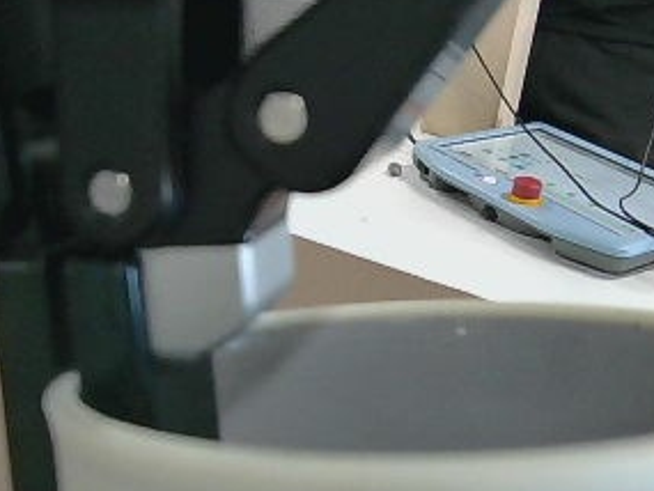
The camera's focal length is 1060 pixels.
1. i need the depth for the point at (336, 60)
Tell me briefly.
Relative to the camera, the point at (336, 60) sits at a depth of 0.103m.
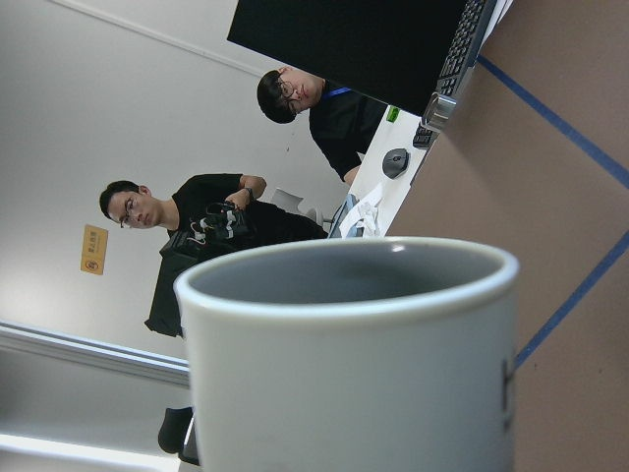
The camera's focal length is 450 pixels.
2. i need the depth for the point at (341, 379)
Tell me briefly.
Relative to the camera, the point at (341, 379) sits at a depth of 0.097m.
